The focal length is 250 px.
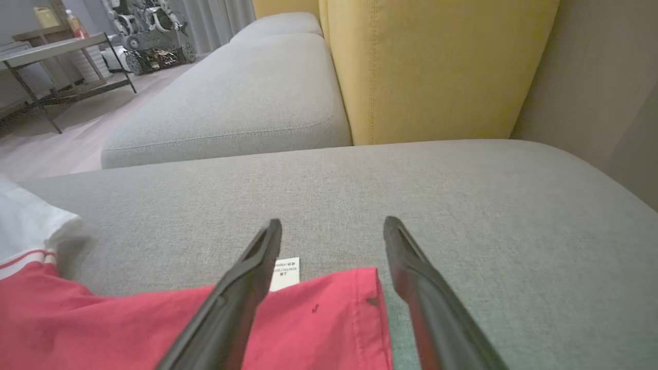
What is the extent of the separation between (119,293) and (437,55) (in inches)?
19.00

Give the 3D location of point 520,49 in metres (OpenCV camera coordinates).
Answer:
(0.295, -0.242, 0.379)

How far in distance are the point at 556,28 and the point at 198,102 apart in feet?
2.285

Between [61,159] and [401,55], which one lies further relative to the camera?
[61,159]

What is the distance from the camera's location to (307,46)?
100.1cm

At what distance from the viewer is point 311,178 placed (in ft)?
0.982

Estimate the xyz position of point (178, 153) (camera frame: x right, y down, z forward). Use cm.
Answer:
(-31.1, -10.7, 51.9)

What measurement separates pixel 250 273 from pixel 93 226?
0.288m

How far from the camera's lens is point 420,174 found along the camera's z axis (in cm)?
29.2

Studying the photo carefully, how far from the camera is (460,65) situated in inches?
15.35

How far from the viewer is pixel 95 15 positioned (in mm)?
2699

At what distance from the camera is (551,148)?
1.158ft

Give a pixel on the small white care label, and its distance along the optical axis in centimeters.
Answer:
(285, 272), 19.6 centimeters

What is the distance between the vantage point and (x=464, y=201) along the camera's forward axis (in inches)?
9.85

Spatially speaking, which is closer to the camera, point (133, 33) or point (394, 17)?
point (394, 17)

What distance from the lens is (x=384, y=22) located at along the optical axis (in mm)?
362

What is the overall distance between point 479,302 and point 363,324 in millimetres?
85

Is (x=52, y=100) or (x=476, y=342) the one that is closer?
(x=476, y=342)
